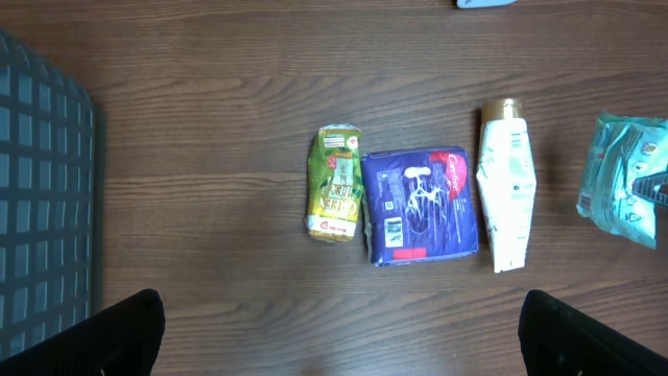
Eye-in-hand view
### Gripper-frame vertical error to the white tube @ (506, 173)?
The gripper's vertical error to the white tube @ (506, 173), expressed in its own frame, is 3.6 inches down.

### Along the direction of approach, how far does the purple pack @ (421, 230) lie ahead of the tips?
9.7 inches along the approach axis.

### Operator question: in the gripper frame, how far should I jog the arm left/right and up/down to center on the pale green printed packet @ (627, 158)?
It's 11.2 inches right and 1.7 inches down.

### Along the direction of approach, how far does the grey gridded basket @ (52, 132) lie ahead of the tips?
9.2 inches along the approach axis.

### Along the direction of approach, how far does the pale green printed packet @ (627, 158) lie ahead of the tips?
9.3 inches along the approach axis.

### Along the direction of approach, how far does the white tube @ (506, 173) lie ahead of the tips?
12.2 inches along the approach axis.

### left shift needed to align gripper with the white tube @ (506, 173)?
no

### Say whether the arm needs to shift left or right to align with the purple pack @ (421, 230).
It's right for the purple pack @ (421, 230).

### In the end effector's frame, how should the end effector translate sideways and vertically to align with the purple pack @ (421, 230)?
It's 3.7 inches right and 5.3 inches down in the gripper's frame.

